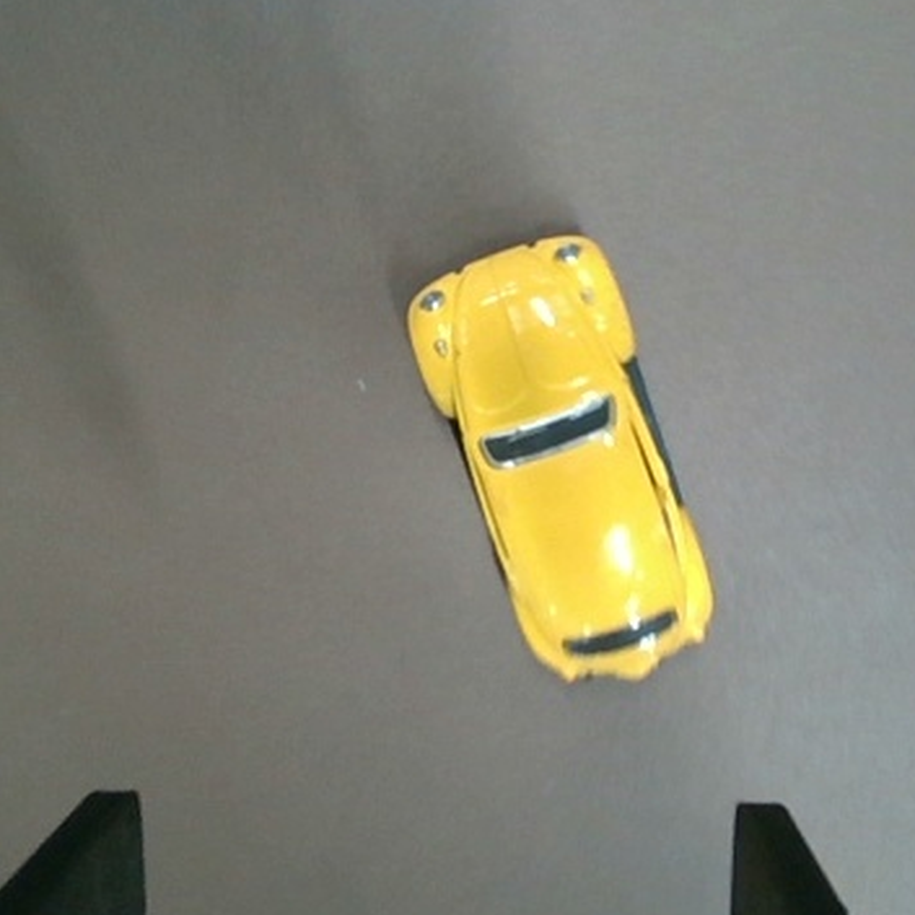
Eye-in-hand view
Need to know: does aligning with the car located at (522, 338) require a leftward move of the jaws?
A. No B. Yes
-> A
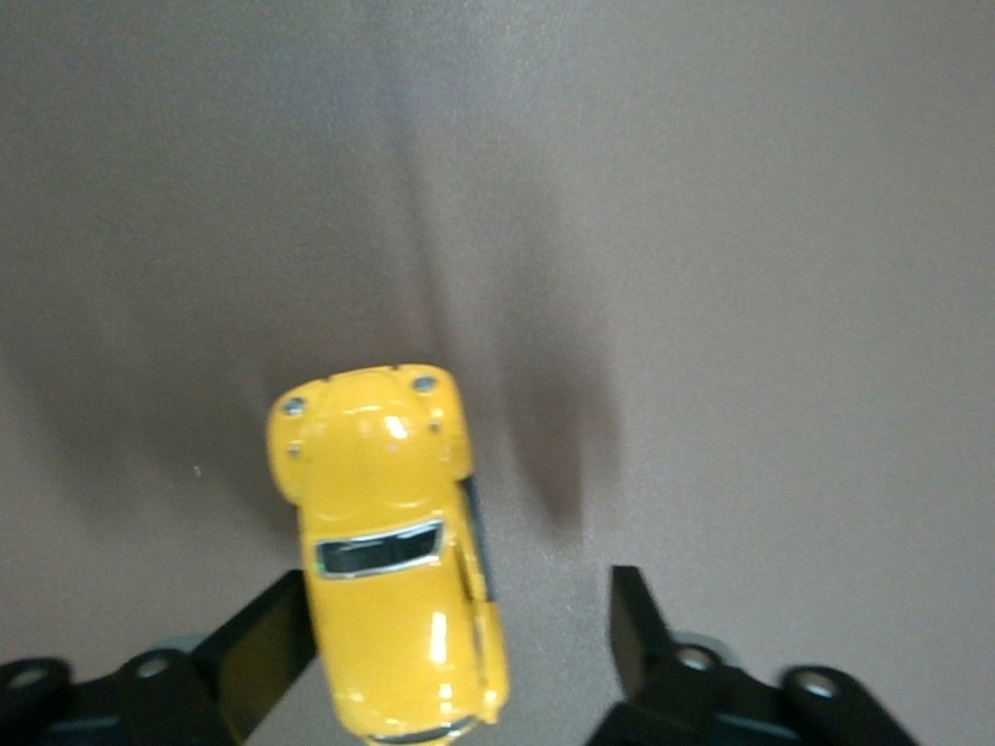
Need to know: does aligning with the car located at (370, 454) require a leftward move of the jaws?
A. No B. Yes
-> B
